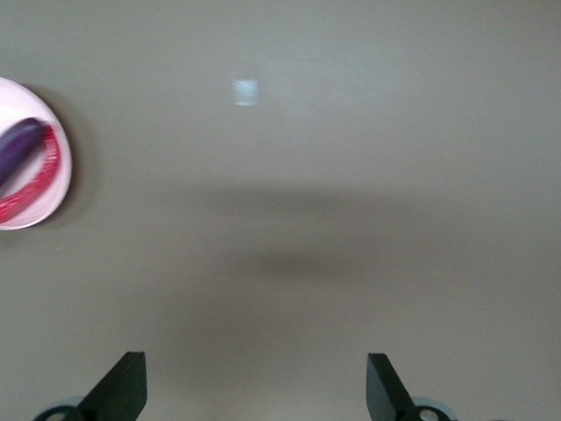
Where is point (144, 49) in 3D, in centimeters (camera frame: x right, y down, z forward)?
(-17.0, -20.1, 46.9)

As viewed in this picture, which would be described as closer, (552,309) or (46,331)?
(552,309)

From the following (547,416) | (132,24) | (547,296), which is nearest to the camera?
(132,24)

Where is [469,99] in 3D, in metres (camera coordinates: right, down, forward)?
(0.232, -0.135, 0.459)

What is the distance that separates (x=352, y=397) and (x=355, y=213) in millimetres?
288

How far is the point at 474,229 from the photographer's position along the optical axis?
49.4cm

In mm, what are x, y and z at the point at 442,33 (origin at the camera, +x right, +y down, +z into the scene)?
(192, -210, 444)

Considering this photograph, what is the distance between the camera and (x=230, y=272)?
0.529 metres

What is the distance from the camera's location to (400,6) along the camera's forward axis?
441 millimetres

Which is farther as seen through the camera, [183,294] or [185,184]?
[183,294]

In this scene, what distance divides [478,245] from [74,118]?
564 mm

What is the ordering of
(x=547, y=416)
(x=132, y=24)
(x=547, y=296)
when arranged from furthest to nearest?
(x=547, y=416), (x=547, y=296), (x=132, y=24)

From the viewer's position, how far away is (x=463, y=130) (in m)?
0.467

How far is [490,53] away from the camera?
17.54 inches

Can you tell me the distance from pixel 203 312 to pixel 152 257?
10.9 centimetres

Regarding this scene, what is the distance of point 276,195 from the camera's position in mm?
500

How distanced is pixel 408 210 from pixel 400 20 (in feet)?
0.757

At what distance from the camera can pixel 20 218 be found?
51.3cm

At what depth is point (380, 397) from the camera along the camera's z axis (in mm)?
126

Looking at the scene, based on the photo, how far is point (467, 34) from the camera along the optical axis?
0.443 metres

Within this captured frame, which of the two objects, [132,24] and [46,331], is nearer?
[132,24]

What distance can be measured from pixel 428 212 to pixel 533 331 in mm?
237

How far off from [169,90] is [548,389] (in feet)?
2.240
